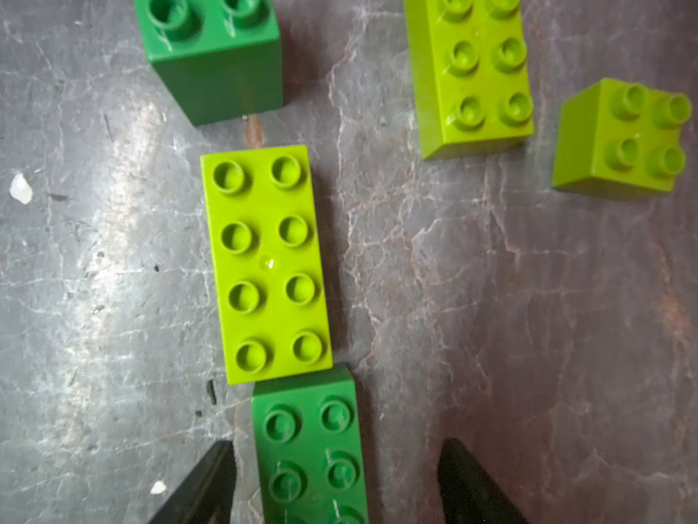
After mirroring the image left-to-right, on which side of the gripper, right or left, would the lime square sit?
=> Left
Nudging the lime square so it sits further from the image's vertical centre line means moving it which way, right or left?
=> Right
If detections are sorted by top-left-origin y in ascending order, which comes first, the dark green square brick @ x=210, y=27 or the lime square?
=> The dark green square brick
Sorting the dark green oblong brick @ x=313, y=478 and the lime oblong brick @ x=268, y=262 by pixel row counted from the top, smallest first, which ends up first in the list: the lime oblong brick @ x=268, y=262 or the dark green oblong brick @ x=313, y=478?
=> The lime oblong brick
